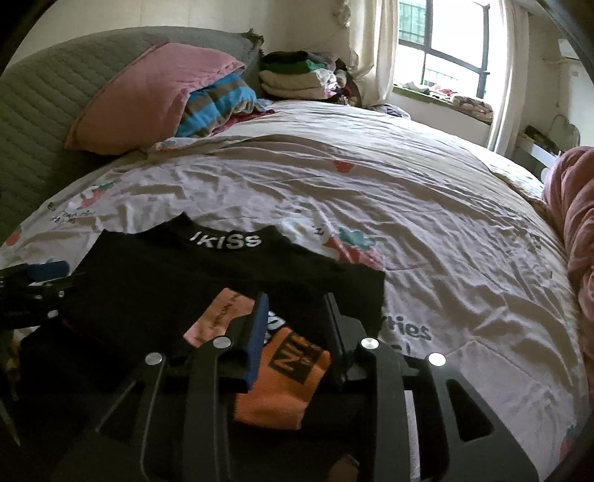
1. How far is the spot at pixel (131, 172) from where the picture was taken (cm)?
Roughly 45.4 cm.
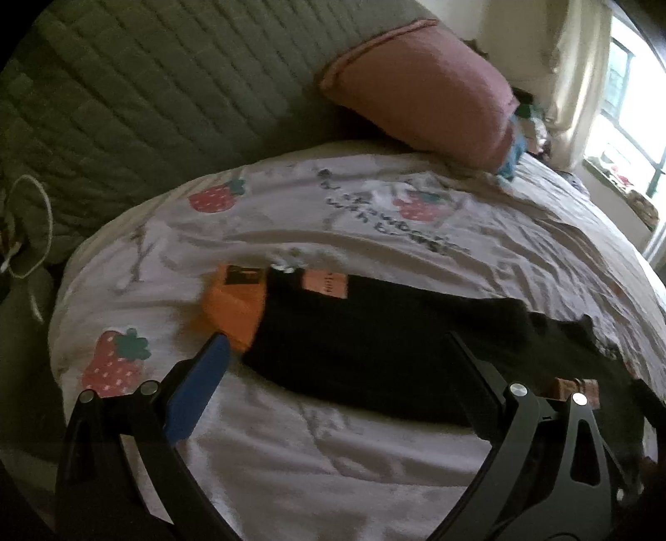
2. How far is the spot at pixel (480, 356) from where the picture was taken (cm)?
Roughly 20.5 cm.
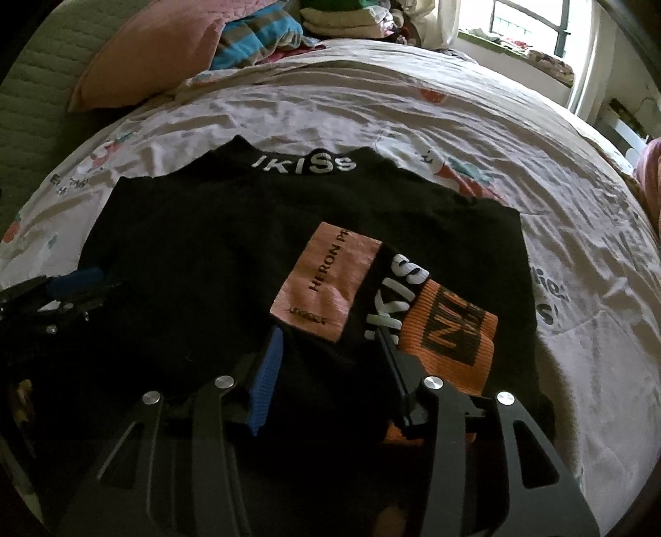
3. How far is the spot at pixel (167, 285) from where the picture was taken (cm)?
Roughly 13.8 cm.
